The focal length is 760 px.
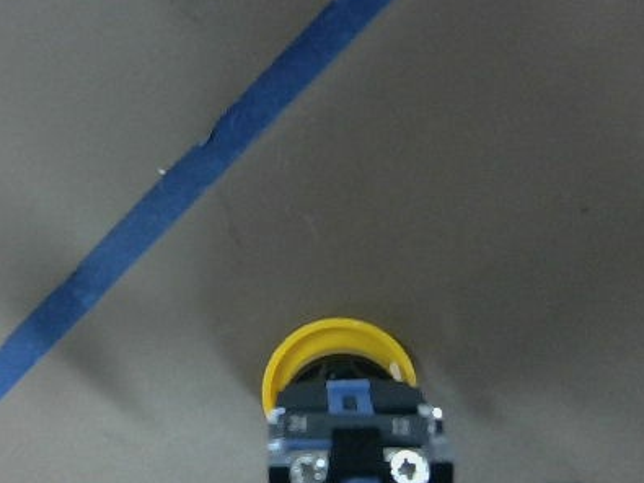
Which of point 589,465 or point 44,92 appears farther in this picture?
point 589,465

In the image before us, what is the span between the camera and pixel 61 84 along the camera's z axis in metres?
0.179

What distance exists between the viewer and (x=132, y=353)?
0.191 meters

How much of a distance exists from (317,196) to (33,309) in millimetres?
78

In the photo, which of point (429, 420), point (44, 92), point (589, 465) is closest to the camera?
point (429, 420)

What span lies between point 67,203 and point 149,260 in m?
0.025

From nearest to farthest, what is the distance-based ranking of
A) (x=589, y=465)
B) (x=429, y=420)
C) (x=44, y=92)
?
(x=429, y=420) < (x=44, y=92) < (x=589, y=465)

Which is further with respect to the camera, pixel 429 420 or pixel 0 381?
pixel 0 381

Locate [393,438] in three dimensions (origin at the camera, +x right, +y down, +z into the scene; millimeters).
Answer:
(12, 33, 129)

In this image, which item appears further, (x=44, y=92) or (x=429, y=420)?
(x=44, y=92)

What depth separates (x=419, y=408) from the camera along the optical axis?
0.140m

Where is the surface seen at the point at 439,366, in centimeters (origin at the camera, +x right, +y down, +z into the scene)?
(3.0, 3.2, 19.4)

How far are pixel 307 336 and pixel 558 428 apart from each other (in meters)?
0.068

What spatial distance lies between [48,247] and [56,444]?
0.173ft

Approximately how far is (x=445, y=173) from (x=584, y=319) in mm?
51

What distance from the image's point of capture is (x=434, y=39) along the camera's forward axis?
0.181 metres

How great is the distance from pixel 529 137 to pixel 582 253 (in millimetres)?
32

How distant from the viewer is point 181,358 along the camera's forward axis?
0.192 m

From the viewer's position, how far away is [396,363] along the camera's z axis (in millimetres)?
190

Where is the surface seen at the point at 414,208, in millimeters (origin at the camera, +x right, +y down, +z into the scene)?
(23, -8, 187)

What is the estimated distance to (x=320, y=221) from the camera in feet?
0.613

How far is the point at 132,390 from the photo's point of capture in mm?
193

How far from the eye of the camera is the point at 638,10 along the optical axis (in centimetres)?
18.2
